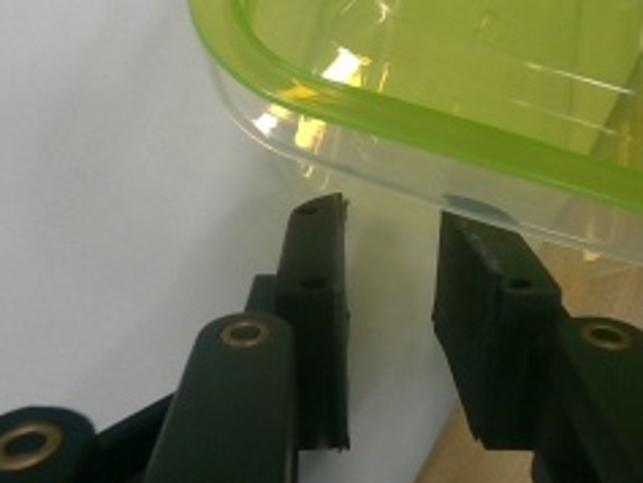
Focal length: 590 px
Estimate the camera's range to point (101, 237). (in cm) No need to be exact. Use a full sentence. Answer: As far as I can tell, point (101, 237) is 13 cm from the camera.
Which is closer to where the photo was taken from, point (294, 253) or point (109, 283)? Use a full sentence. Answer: The nearer to the camera, of point (294, 253) and point (109, 283), is point (294, 253).
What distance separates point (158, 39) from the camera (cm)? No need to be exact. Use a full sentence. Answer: The picture puts point (158, 39) at a depth of 15 cm.
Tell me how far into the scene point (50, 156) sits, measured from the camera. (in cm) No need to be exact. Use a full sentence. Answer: Seen from the camera, point (50, 156) lies at a depth of 14 cm.
